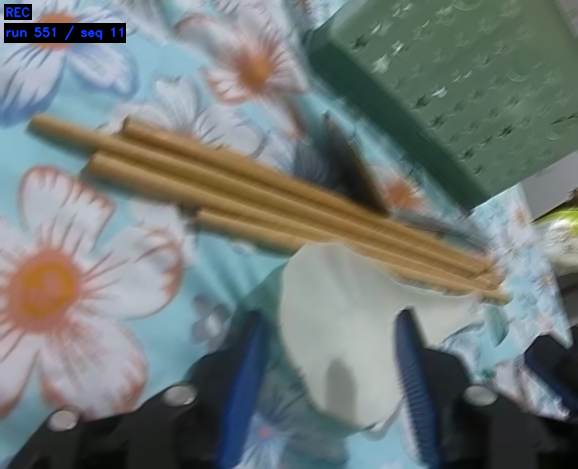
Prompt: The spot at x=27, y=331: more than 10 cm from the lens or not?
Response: No

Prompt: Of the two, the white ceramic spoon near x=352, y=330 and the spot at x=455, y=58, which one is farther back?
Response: Of the white ceramic spoon near x=352, y=330 and the spot at x=455, y=58, the one sitting further away is the spot at x=455, y=58.

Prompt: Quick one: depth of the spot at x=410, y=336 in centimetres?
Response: Along the camera's viewing axis, the spot at x=410, y=336 is 10 cm out.

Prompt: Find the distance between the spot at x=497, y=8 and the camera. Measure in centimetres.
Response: The estimated depth of the spot at x=497, y=8 from the camera is 17 cm.

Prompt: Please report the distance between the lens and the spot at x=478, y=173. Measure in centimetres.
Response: The range from the camera to the spot at x=478, y=173 is 26 cm.

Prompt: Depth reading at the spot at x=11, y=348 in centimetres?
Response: Judging by eye, the spot at x=11, y=348 is 7 cm from the camera.

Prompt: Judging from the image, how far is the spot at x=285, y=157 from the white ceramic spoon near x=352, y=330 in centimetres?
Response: The segment joining the spot at x=285, y=157 and the white ceramic spoon near x=352, y=330 has a length of 7 cm.

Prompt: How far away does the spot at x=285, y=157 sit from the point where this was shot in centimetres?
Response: The camera's distance to the spot at x=285, y=157 comes out to 16 cm.

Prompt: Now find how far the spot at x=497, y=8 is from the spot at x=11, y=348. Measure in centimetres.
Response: The spot at x=11, y=348 and the spot at x=497, y=8 are 25 cm apart.

